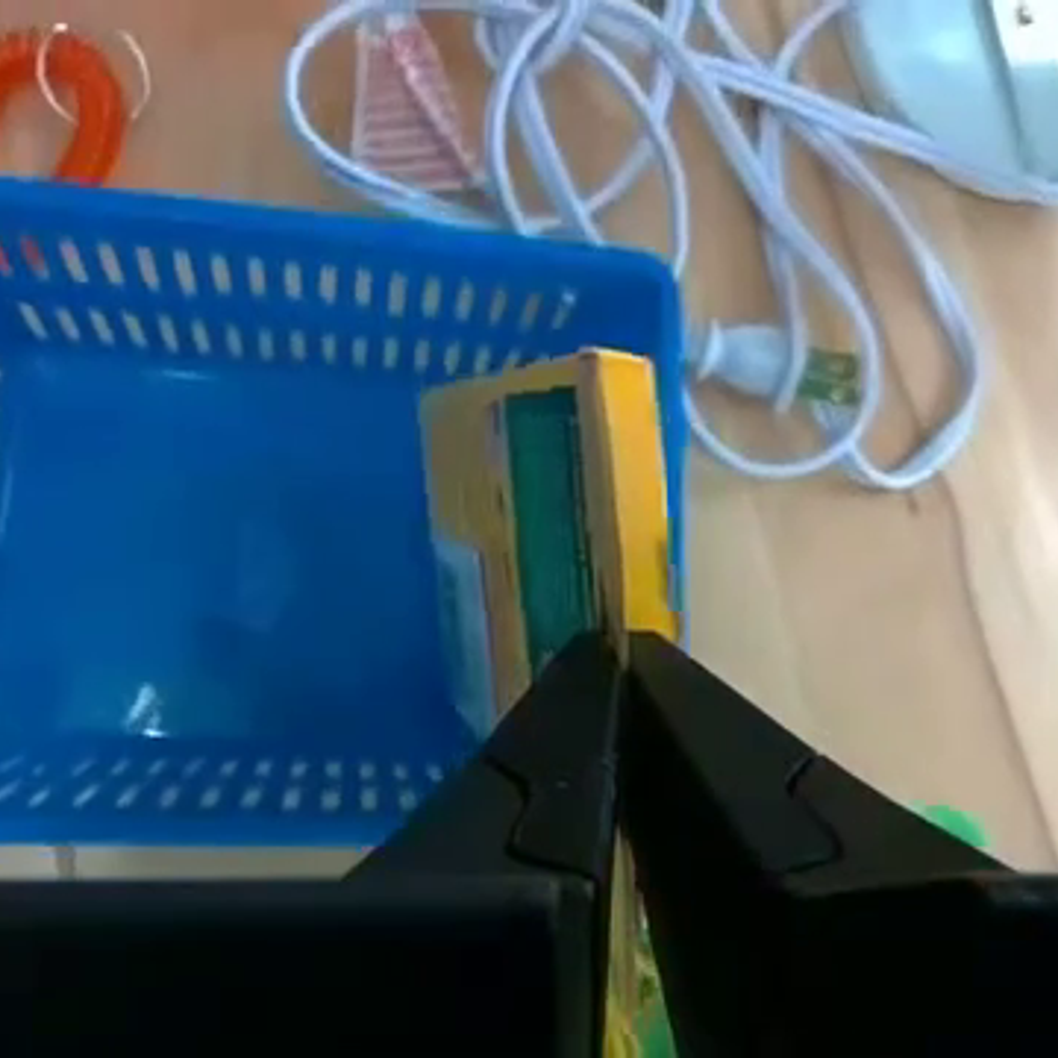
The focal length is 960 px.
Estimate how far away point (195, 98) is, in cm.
23.9
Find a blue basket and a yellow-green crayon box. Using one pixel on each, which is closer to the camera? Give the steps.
Blue basket: pixel (51, 592), depth ≈ 21.0 cm
Yellow-green crayon box: pixel (553, 545), depth ≈ 12.2 cm
Compare the depths: 12.2 < 21.0
Answer: yellow-green crayon box
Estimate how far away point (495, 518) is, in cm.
14.0
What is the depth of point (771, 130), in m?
0.26
